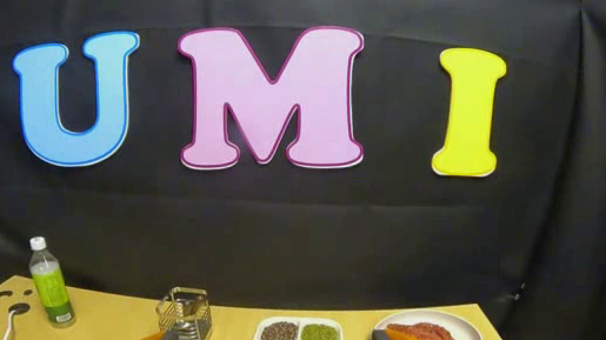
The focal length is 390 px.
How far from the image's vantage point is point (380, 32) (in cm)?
72.4

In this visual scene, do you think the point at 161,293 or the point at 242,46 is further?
the point at 161,293

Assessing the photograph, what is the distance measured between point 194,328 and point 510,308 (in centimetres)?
83.4

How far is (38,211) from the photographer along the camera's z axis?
2.547ft

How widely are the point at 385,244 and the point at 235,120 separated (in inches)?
17.19

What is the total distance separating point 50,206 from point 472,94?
1005 mm

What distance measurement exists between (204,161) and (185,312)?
1.129ft

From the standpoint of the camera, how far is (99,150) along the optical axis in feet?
2.465

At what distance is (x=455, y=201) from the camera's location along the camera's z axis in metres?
0.810

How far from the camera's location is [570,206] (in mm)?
793

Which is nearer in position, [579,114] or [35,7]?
[35,7]

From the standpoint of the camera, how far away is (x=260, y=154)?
76.3 cm

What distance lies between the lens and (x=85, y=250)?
79.5cm

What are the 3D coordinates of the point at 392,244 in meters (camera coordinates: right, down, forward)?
(0.198, 0.185, 0.818)

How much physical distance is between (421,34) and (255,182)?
493 millimetres

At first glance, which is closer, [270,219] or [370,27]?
[370,27]

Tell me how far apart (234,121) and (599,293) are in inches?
38.96

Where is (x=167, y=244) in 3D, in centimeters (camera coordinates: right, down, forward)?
(-29.6, 18.5, 79.6)

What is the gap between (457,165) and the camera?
79.2 cm

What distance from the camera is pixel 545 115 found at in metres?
0.779

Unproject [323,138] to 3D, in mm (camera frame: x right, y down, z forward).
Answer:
(40, -72, 762)
